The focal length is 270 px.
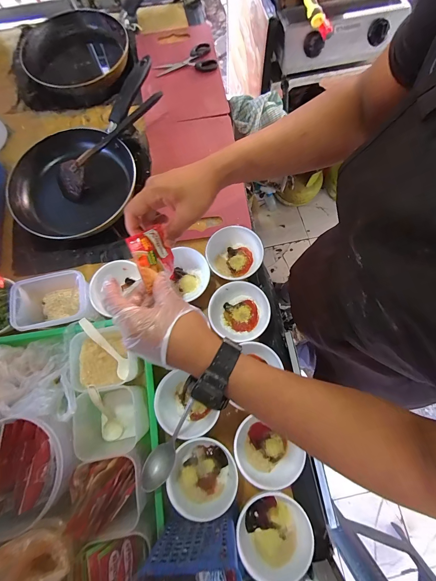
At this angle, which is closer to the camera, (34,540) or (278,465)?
(34,540)

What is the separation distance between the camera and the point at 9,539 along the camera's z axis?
30.3 centimetres

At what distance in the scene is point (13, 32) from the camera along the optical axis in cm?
66.6

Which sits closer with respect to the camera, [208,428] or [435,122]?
[435,122]

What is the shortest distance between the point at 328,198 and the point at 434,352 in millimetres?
1444

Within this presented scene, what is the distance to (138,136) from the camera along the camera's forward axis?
571 millimetres

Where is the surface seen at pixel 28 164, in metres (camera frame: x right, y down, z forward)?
(-0.363, -0.243, 0.521)

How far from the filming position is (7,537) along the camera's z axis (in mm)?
306

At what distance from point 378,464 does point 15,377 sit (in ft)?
1.52

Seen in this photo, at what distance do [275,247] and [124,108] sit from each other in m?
1.07

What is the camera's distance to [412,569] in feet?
3.49

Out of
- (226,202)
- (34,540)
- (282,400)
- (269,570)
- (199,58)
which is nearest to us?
(282,400)

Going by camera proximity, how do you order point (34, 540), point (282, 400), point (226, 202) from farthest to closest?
1. point (226, 202)
2. point (34, 540)
3. point (282, 400)

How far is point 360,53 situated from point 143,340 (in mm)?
1016

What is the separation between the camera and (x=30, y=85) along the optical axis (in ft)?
2.10

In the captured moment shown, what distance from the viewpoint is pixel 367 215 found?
0.26 meters

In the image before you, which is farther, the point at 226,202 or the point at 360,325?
the point at 226,202

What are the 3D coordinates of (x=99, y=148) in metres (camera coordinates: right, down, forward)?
(-0.222, -0.269, 0.509)

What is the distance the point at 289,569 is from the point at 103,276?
47.0cm

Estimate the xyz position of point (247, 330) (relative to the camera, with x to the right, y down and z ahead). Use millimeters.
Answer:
(48, 64, 444)

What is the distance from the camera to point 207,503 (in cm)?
37.2

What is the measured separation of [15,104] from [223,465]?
0.83 meters

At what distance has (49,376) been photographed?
1.285ft
